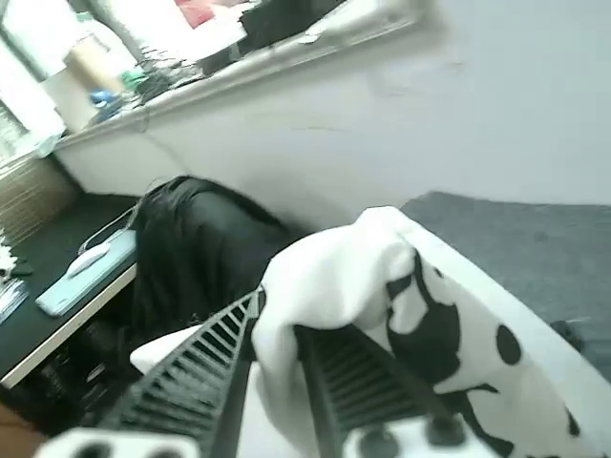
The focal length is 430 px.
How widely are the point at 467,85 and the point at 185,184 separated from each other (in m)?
0.474

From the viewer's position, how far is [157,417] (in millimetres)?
82

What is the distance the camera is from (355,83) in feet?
1.822

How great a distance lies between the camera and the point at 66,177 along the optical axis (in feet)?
6.131

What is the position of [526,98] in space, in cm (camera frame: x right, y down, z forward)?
(22.5, -13.2, 43.7)

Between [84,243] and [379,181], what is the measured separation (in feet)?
3.395

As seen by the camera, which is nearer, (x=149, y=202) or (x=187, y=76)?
(x=149, y=202)

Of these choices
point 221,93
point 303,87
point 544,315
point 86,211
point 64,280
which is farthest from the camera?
point 86,211

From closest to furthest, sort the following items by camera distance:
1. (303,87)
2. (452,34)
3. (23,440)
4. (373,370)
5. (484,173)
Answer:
(373,370), (452,34), (484,173), (303,87), (23,440)

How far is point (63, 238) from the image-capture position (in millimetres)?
1519

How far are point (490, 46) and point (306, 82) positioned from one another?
25.8 centimetres

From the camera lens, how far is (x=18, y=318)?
1.104 meters

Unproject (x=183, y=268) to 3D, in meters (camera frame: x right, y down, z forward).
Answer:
(-0.204, 0.067, 0.735)

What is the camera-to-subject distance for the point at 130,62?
1.122 metres

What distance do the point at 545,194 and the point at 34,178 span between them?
191.6 cm

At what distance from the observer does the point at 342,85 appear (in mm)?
570

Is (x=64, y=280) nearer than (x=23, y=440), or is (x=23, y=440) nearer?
(x=64, y=280)

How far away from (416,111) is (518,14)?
0.156 m

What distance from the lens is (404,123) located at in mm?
550

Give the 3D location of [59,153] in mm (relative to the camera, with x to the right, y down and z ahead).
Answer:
(-967, -302, 1716)

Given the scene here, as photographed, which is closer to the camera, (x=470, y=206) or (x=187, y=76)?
(x=470, y=206)

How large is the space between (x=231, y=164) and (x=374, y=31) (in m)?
0.494

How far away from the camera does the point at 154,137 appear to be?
1.062 metres
